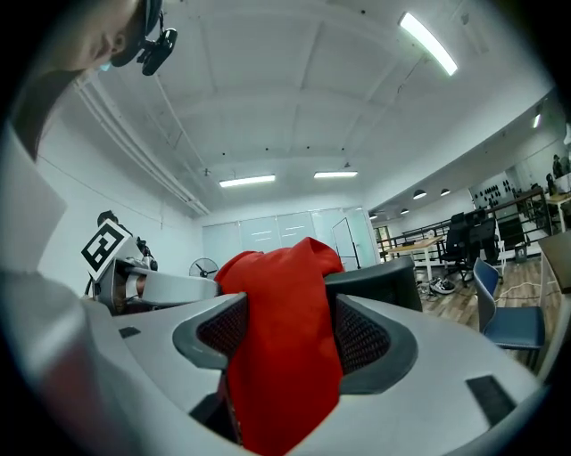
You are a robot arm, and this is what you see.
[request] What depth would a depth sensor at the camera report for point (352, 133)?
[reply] 2.91 m, roughly.
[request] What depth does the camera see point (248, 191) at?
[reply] 4.13 m or so.
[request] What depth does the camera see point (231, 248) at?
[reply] About 3.69 m.
